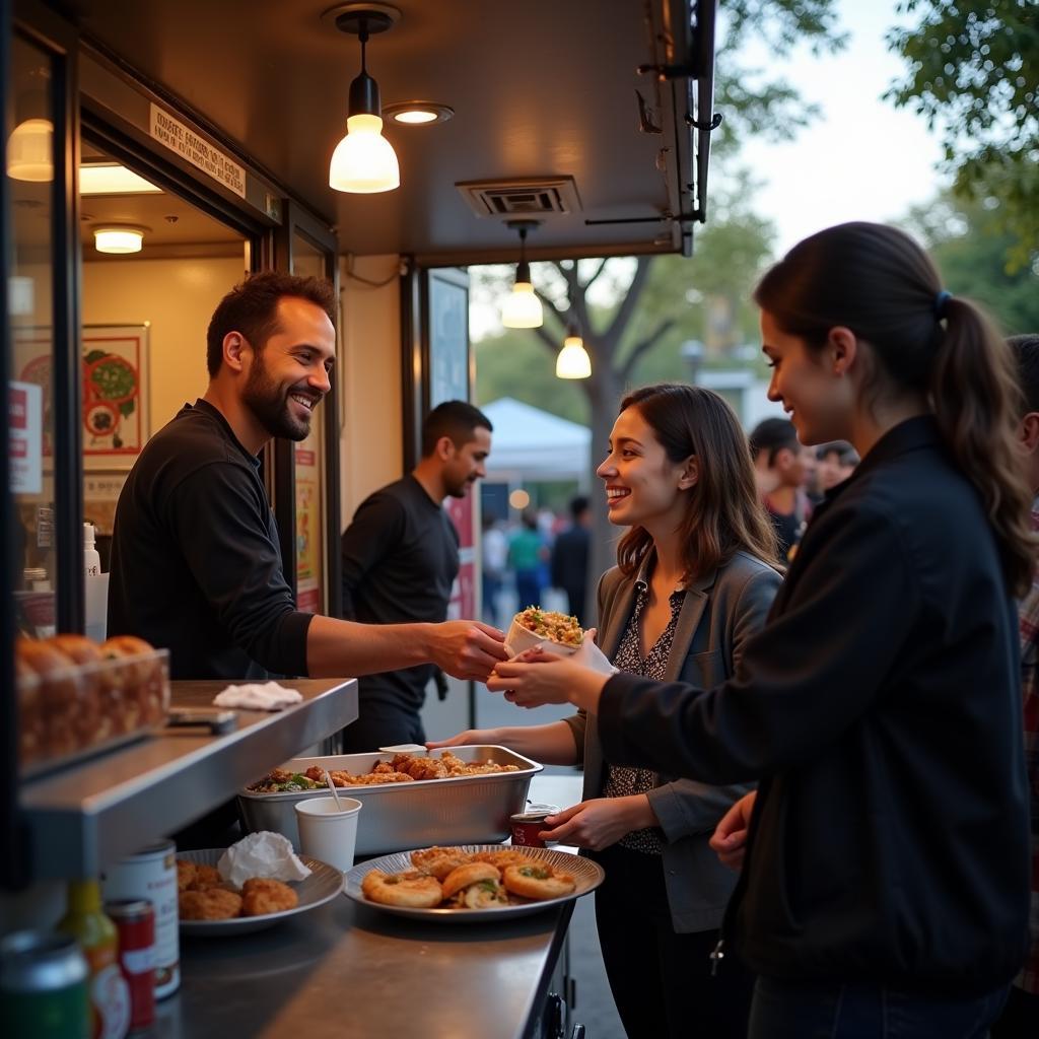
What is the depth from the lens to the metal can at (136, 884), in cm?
205.5
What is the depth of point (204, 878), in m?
2.584
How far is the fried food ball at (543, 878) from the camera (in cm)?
259.2
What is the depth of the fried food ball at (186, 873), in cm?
255.3
